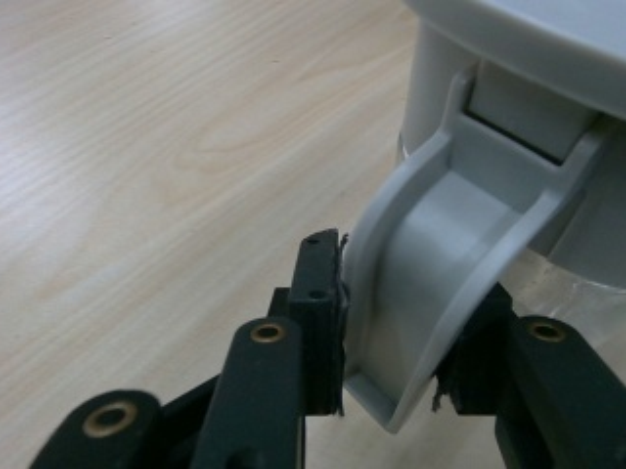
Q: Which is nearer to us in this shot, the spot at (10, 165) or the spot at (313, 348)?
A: The spot at (313, 348).
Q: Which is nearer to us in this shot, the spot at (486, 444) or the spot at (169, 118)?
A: The spot at (486, 444).
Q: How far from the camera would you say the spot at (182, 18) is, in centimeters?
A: Roughly 28 centimetres.
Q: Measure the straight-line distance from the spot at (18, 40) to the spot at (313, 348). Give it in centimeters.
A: Roughly 30 centimetres.
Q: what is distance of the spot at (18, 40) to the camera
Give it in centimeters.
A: Roughly 27 centimetres.
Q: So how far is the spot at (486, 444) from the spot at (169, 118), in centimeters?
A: Roughly 20 centimetres.
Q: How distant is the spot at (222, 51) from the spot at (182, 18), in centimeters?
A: Roughly 5 centimetres.
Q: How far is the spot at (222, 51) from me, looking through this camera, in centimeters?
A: Roughly 25 centimetres.
